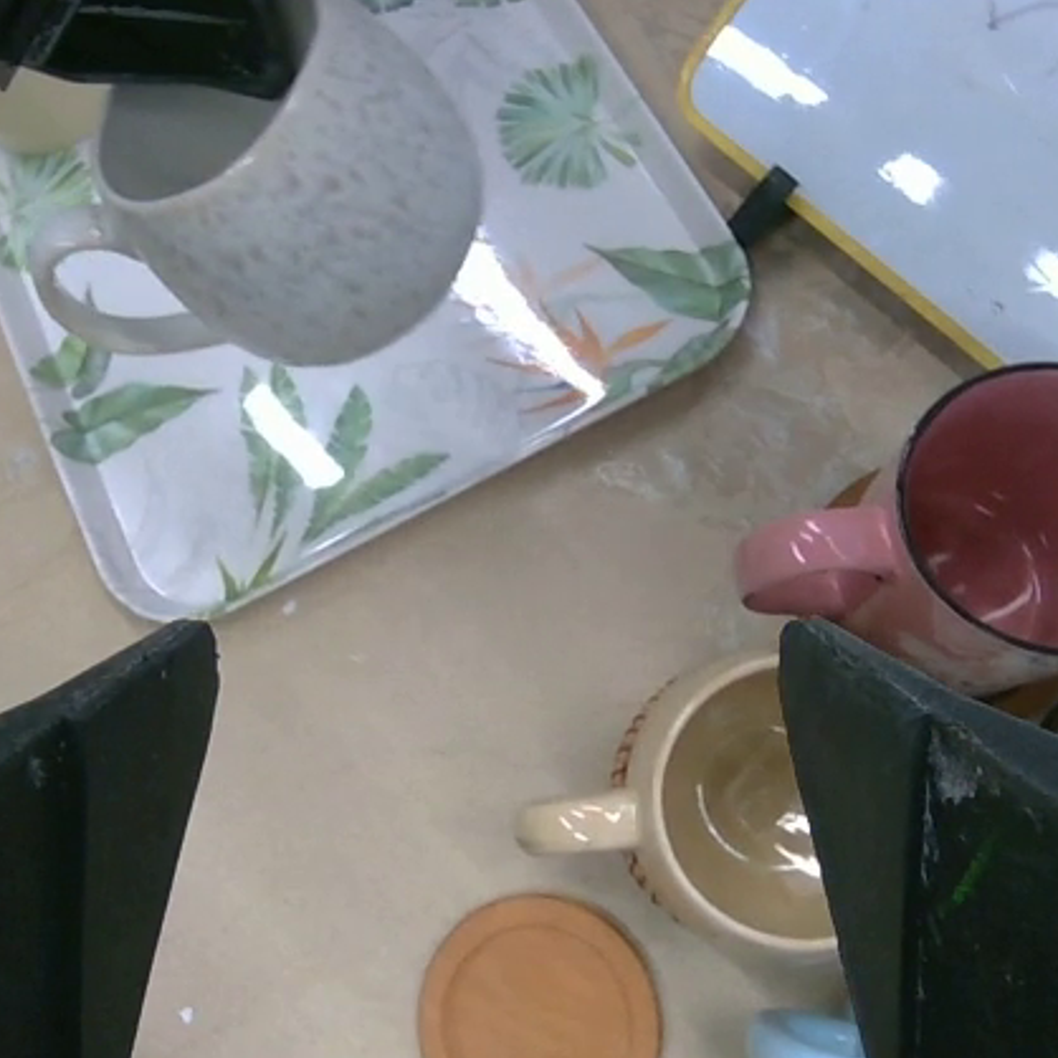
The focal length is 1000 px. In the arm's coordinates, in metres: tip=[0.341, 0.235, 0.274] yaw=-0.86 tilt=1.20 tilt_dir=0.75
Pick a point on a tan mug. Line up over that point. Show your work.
Tan mug: pixel (34, 115)
Where the gripper would land: (577, 766)
Gap right in the picture ≈ -0.247 m
Gap up in the picture ≈ 0.303 m
Picture right, in the arm's axes = (cos(yaw), sin(yaw)) = (cos(-0.86), sin(-0.86)) = (0.652, -0.758)
Picture up, in the arm's axes = (-sin(yaw), cos(yaw)) = (0.758, 0.652)
Move = gap right × picture right + gap up × picture up = -0.247 × (0.652, -0.758) + 0.303 × (0.758, 0.652) = (0.069, 0.385) m
Target = tip + move = (0.341, 0.235) + (0.069, 0.385) = (0.410, 0.620) m
Length of the move = √(0.069² + 0.385²) = 0.391 m
Lined up before the move (within 0.02 m)? 0.391 ≥ 0.02, so no
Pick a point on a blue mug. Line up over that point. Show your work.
Blue mug: pixel (803, 1056)
Where the gripper would land: (577, 766)
Gap right in the picture ≈ 0.068 m
Gap up in the picture ≈ -0.090 m
Picture right, in the arm's axes = (cos(yaw), sin(yaw)) = (cos(-0.86), sin(-0.86)) = (0.652, -0.758)
Picture up, in the arm's axes = (-sin(yaw), cos(yaw)) = (0.758, 0.652)
Move = gap right × picture right + gap up × picture up = 0.068 × (0.652, -0.758) + (-0.090) × (0.758, 0.652) = (-0.024, -0.110) m
Target = tip + move = (0.341, 0.235) + (-0.024, -0.110) = (0.317, 0.125) m
Length of the move = √((-0.024)² + (-0.110)²) = 0.113 m
Lined up before the move (within 0.02 m)? 0.113 ≥ 0.02, so no
